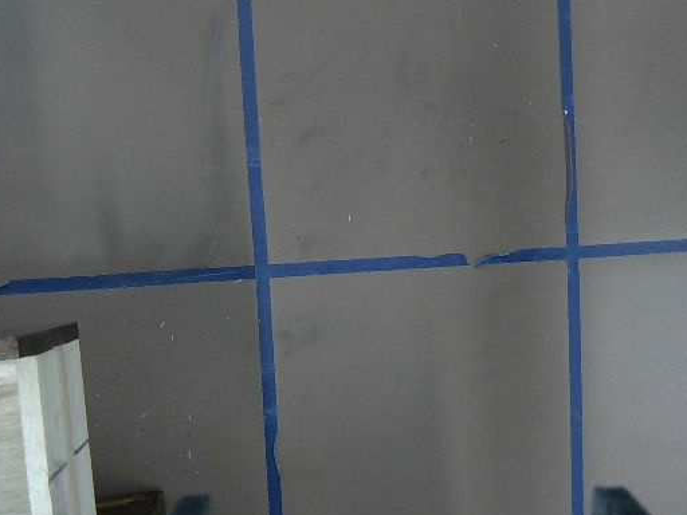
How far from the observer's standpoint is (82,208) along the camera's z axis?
0.439 m

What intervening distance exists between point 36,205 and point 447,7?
32.6 cm

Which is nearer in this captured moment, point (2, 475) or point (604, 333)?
point (2, 475)

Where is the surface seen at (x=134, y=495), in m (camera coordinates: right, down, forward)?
(-0.152, 0.174, 0.450)

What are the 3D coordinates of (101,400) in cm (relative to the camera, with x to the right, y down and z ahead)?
(-17.4, 10.3, 44.6)

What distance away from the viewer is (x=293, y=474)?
465mm

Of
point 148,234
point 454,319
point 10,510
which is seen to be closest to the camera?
point 10,510

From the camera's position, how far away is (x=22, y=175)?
1.423 feet

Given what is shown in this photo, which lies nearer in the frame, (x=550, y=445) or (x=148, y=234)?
(x=148, y=234)

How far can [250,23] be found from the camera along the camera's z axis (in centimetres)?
44.6

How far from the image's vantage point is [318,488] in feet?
1.534

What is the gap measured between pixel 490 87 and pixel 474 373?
217mm

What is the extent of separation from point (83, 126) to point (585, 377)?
42.0cm

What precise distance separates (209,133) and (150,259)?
9.9cm

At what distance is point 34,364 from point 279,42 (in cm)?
27.4

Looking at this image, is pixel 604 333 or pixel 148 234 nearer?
pixel 148 234

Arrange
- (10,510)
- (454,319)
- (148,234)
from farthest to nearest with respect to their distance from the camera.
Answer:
(454,319), (148,234), (10,510)

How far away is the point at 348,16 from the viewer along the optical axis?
0.454 m

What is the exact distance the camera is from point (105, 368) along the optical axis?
1.463 ft

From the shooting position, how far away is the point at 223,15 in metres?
0.444

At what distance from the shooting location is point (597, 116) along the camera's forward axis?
480mm

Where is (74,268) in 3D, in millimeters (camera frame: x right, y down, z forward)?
(-189, 8, 440)

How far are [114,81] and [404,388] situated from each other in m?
0.305
